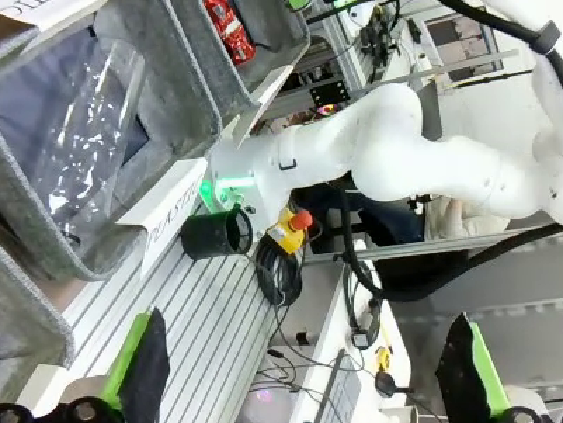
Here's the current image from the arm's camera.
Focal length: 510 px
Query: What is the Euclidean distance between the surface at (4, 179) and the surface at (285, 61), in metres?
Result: 0.563m
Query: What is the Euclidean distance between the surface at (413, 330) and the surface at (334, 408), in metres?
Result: 2.075m
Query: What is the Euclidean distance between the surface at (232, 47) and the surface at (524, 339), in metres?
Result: 2.506m
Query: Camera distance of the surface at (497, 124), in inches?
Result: 120.4in
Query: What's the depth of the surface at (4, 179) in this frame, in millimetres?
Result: 370mm
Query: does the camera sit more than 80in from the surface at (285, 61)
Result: no
